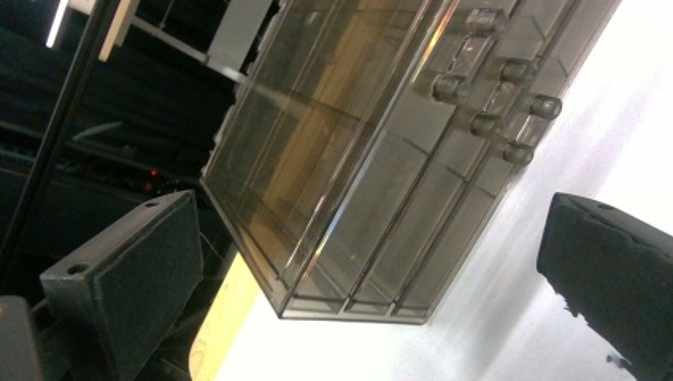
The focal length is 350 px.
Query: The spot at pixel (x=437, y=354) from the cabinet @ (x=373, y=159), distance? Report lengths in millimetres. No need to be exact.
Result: Approximately 126 mm
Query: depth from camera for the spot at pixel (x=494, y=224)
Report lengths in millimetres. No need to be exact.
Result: Approximately 186 mm
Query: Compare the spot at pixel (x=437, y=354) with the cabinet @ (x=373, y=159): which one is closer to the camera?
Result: The cabinet @ (x=373, y=159)
